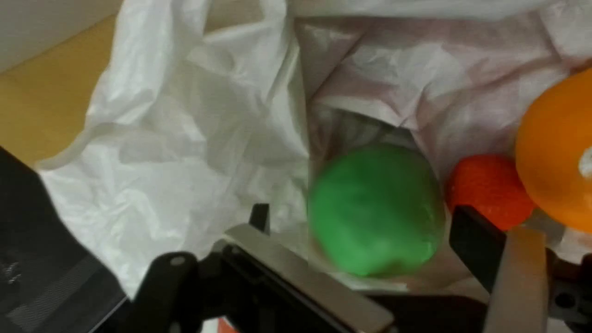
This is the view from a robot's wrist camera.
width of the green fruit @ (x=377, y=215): 6.9 cm
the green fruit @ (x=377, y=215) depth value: 16.4 cm
